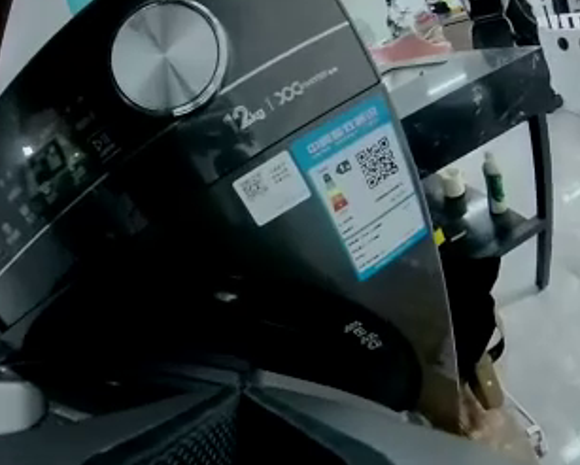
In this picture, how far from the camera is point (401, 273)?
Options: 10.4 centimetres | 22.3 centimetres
22.3 centimetres
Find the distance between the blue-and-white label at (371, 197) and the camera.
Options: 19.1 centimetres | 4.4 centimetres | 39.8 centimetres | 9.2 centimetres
19.1 centimetres
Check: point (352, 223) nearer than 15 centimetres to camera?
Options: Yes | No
No
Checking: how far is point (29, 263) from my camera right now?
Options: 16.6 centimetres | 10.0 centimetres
16.6 centimetres
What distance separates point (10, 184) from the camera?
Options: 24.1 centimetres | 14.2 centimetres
14.2 centimetres
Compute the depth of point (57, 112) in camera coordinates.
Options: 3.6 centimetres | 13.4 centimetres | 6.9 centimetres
13.4 centimetres
